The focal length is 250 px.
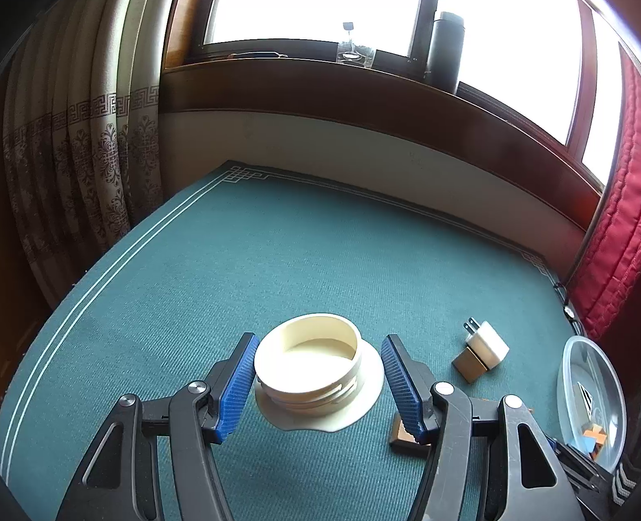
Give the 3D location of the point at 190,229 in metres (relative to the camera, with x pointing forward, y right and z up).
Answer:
(0.291, -0.166, 0.041)

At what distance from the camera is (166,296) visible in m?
0.206

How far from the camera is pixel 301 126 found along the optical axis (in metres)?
0.417

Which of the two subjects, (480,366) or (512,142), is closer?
(480,366)

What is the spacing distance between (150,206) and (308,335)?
0.585 metres

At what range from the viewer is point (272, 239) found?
0.981 feet

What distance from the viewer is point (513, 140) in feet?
1.080

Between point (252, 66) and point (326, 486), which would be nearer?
point (326, 486)

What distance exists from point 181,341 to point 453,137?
49.2cm

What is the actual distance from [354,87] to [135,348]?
1.534 ft

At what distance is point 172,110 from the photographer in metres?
0.417

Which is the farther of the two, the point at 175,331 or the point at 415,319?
the point at 415,319

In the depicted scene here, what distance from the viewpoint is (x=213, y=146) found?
0.464 metres

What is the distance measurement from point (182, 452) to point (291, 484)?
0.115 m

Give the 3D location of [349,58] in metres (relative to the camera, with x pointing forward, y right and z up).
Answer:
(0.345, 0.052, 0.365)

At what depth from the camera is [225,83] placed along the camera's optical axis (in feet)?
1.237

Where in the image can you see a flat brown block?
(405, 438)

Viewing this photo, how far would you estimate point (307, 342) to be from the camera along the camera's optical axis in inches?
4.81

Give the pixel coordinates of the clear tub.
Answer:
(572, 363)
